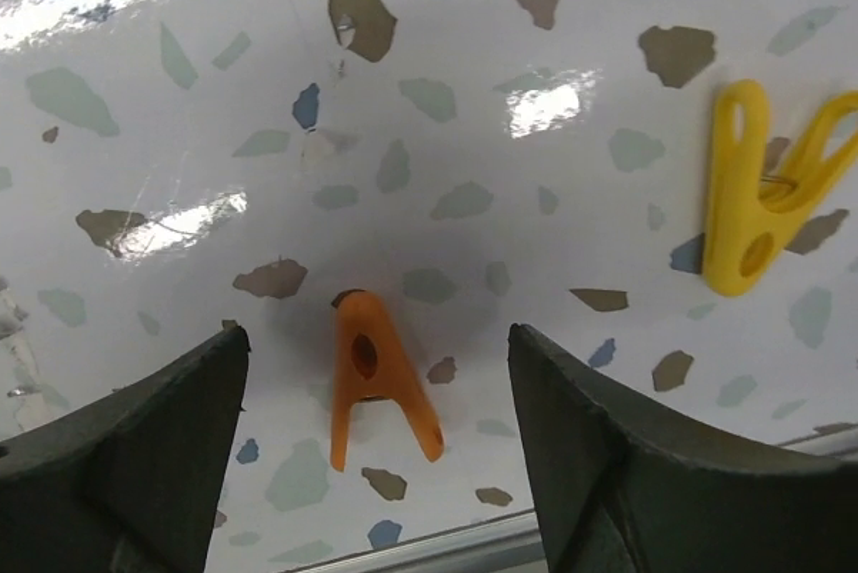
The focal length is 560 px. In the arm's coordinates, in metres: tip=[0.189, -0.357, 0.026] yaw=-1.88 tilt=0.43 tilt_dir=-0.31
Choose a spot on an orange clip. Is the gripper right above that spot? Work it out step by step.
Orange clip: at (374, 367)
Going straight down, the gripper lands at: (380, 320)
Offset right in the image ≈ -0.002 m
Offset up in the image ≈ -0.014 m
Image right, in the arm's axes = (cos(yaw), sin(yaw)) = (cos(-1.88), sin(-1.88)) = (-0.304, -0.953)
Image up, in the arm's axes = (-sin(yaw), cos(yaw)) = (0.953, -0.304)
Move = offset right · image right + offset up · image up = -0.002 · (-0.304, -0.953) + (-0.014) · (0.953, -0.304) = (-0.013, 0.006) m
Target = tip + move = (0.189, -0.357) + (-0.013, 0.006) = (0.176, -0.351) m
Length of the move = √((-0.013)² + 0.006²) = 0.014 m
Lined up (within 0.02 m)? 0.014 < 0.02, so yes
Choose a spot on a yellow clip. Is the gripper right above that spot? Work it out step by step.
Yellow clip: at (754, 213)
Going straight down, the gripper lands at: (380, 320)
Offset right in the image ≈ 0.095 m
Offset up in the image ≈ 0.034 m
Image right, in the arm's axes = (cos(yaw), sin(yaw)) = (cos(-1.88), sin(-1.88)) = (-0.304, -0.953)
Image up, in the arm's axes = (-sin(yaw), cos(yaw)) = (0.953, -0.304)
Move = offset right · image right + offset up · image up = 0.095 · (-0.304, -0.953) + 0.034 · (0.953, -0.304) = (0.004, -0.101) m
Target = tip + move = (0.189, -0.357) + (0.004, -0.101) = (0.193, -0.458) m
Length of the move = √(0.004² + (-0.101)²) = 0.101 m
Lined up (within 0.02 m)? 0.101 ≥ 0.02, so no
